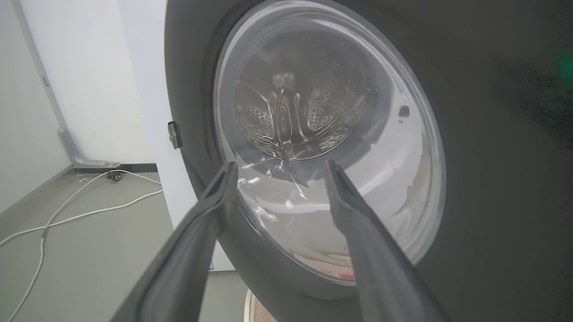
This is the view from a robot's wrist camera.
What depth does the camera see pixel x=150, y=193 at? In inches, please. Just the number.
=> 38.0
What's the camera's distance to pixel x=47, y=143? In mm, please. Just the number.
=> 916
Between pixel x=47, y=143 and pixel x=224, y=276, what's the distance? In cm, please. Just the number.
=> 99.4
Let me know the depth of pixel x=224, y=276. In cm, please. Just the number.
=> 62.7
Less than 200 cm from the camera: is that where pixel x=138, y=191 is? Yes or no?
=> yes
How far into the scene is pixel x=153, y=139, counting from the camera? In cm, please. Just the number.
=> 41.9
